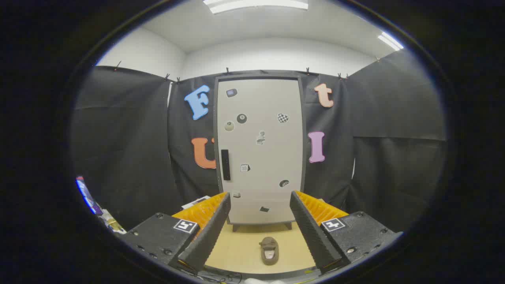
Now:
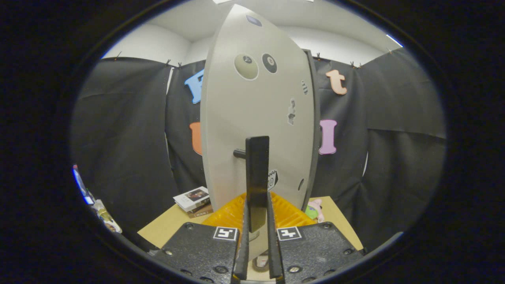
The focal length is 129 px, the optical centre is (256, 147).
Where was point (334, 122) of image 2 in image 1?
[322, 133]
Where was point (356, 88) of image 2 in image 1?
[342, 100]
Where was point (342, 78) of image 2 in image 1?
[329, 91]
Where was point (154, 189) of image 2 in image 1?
[159, 201]
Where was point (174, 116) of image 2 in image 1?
[175, 131]
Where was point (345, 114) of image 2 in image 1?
[332, 126]
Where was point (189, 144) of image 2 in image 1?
[192, 159]
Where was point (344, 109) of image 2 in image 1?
[331, 121]
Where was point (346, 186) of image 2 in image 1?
[337, 189]
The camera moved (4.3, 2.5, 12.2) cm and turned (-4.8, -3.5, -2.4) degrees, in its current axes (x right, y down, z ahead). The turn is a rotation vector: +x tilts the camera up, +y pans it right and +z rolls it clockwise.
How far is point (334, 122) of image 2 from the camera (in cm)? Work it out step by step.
In image 1: (322, 133)
Lens distortion: too large to triangulate
Estimated depth ≈ 90.4 cm
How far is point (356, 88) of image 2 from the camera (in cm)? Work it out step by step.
In image 1: (342, 100)
Lens distortion: too large to triangulate
Estimated depth ≈ 80.7 cm
